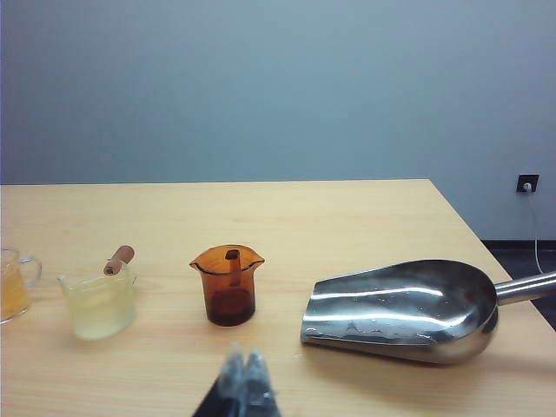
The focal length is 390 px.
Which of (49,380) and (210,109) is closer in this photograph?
(49,380)

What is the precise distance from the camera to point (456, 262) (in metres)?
0.378

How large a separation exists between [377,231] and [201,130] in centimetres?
137.5

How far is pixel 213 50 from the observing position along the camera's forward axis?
1653 millimetres

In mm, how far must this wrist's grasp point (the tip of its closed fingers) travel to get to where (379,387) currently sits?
254

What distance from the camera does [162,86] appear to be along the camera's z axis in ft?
5.682

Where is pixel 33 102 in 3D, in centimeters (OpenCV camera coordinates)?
(-117.4, -49.5, 186.6)

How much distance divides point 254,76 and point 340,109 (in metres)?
0.393

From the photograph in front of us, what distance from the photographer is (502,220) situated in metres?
1.945

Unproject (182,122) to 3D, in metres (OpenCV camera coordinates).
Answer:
(-0.450, -0.383, 1.780)

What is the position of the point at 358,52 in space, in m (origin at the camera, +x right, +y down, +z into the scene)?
(0.311, -0.639, 1.639)

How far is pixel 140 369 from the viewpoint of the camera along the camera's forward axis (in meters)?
0.338

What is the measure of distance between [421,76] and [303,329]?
158.4 cm

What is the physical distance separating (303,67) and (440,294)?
1.448 meters

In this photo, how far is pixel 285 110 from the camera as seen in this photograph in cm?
173.0

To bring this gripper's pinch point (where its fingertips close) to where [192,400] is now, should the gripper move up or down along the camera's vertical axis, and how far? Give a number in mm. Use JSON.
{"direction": "down", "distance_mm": 112}

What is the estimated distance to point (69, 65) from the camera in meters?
1.767

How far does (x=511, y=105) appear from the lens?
68.19 inches

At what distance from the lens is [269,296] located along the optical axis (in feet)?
1.409

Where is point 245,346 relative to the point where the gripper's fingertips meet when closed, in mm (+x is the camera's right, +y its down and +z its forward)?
(-25, 89, 264)

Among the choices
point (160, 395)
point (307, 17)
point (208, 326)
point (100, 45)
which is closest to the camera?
point (160, 395)

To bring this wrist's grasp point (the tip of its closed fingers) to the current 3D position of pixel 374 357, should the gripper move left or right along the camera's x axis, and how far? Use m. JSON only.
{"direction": "right", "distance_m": 0.088}

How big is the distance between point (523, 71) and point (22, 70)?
222.1 centimetres

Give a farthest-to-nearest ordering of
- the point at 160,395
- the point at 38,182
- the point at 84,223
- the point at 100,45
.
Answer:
the point at 38,182, the point at 100,45, the point at 84,223, the point at 160,395

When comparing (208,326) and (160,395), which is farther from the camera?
(208,326)

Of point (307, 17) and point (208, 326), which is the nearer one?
point (208, 326)

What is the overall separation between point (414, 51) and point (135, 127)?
126.9 cm
